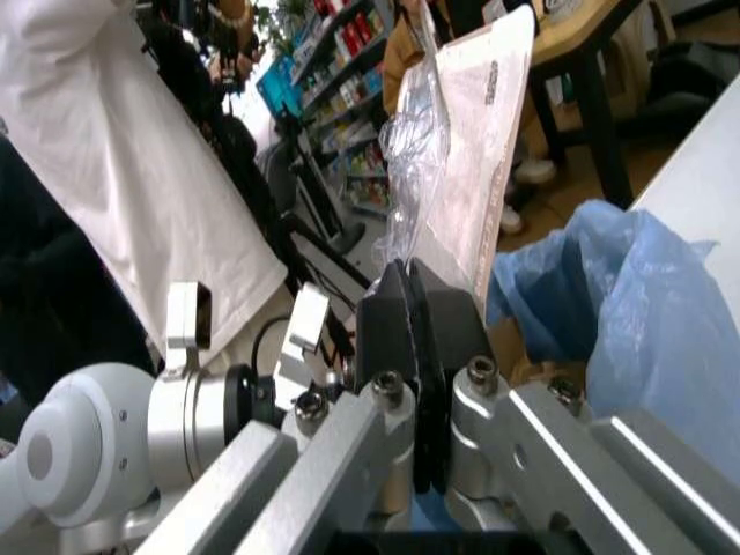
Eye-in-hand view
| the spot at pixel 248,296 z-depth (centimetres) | 65.5 |
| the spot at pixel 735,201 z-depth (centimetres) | 30.1 |
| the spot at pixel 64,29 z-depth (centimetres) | 54.6 |
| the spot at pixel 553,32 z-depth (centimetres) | 105.6 |
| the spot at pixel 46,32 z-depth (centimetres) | 54.2 |
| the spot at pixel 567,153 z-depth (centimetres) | 217.7 |
